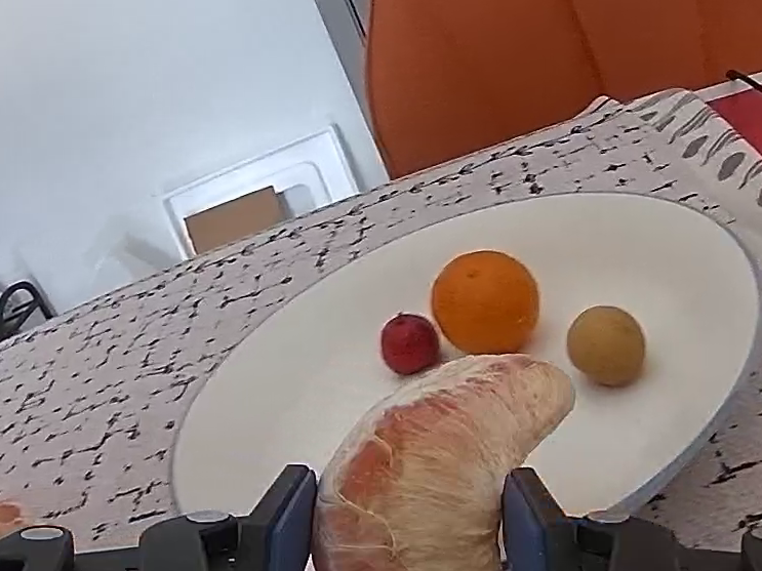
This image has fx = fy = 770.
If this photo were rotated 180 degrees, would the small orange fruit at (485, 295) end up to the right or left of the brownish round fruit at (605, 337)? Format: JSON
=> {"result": "right"}
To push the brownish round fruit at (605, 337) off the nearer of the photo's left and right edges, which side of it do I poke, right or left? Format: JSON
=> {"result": "left"}
